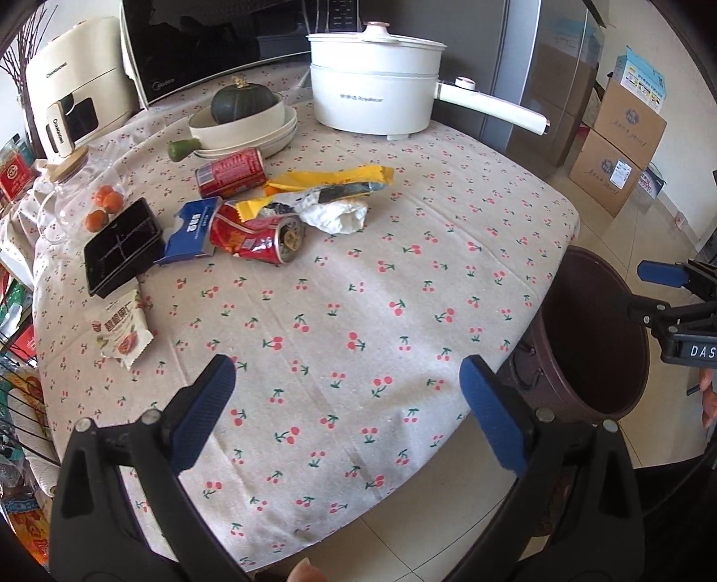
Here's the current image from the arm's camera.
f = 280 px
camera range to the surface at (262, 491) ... 14.1cm
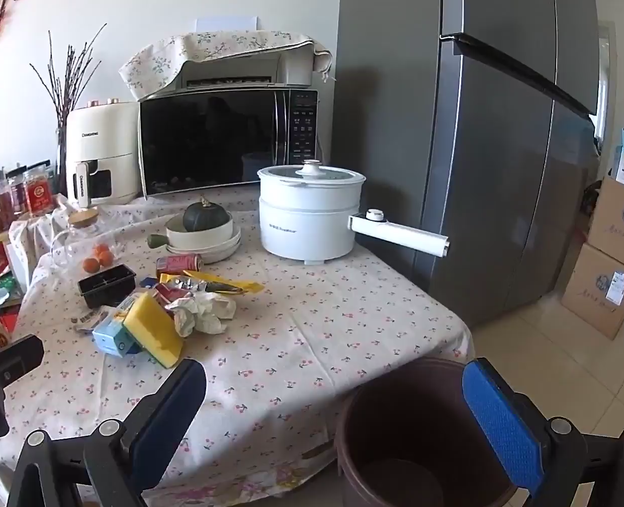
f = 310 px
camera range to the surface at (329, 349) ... 40.2cm
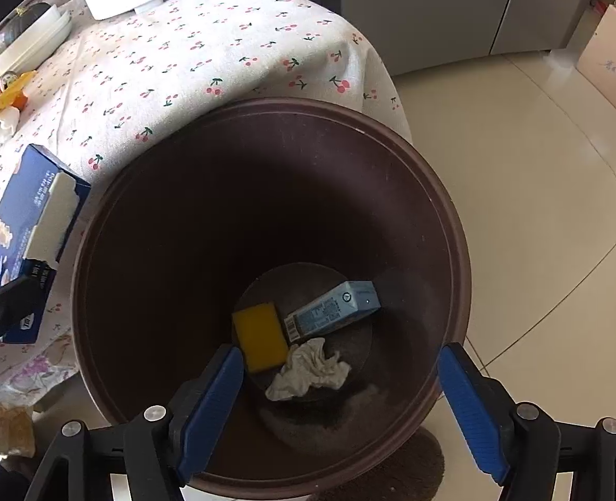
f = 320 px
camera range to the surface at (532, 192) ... 47.9cm
